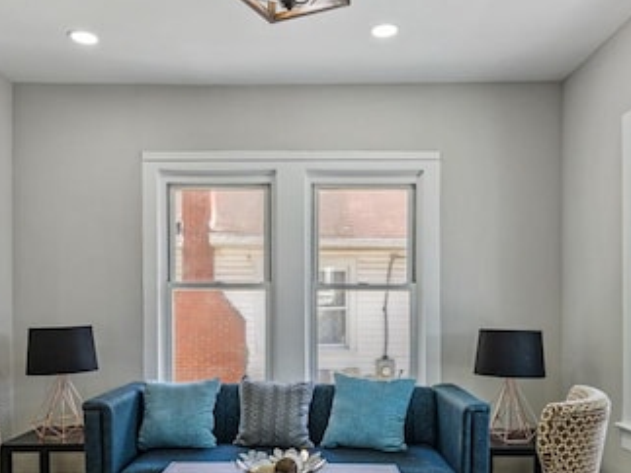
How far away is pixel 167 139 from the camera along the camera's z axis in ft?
14.7

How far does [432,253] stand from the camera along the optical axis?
439cm

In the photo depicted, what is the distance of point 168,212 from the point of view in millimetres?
4517

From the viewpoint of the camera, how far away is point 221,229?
178 inches

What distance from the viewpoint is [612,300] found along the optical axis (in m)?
3.60

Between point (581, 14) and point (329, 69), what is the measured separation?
1.49 m

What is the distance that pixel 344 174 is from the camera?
449cm

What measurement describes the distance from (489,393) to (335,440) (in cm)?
125

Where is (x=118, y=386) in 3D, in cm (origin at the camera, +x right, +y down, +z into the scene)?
(-134, 102, 430)

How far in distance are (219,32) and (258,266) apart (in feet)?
5.12

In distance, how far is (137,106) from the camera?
4.51m

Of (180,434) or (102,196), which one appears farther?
(102,196)

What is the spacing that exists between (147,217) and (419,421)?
2237 millimetres

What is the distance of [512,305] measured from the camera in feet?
14.4

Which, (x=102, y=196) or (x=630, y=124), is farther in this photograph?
(x=102, y=196)

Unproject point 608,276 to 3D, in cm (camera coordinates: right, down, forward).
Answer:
(166, 24, 367)

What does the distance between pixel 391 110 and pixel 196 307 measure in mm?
1905

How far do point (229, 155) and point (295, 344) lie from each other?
136 centimetres

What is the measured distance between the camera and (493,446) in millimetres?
3588

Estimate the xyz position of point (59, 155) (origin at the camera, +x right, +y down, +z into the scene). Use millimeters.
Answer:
(-1749, -540, 4463)
